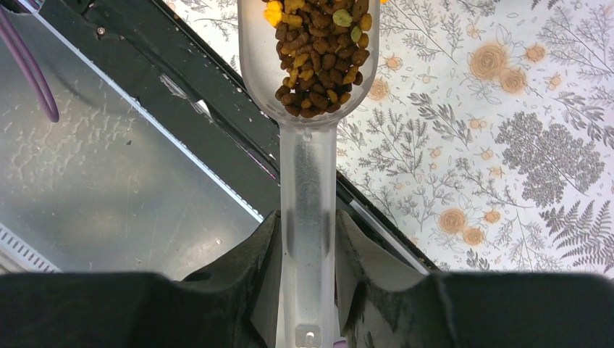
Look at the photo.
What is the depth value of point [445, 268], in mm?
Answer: 481 millimeters
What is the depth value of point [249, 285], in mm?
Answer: 69 millimeters
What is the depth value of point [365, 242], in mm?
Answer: 100 millimeters
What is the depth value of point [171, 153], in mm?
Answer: 468 millimeters
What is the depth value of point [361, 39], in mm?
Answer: 115 millimeters
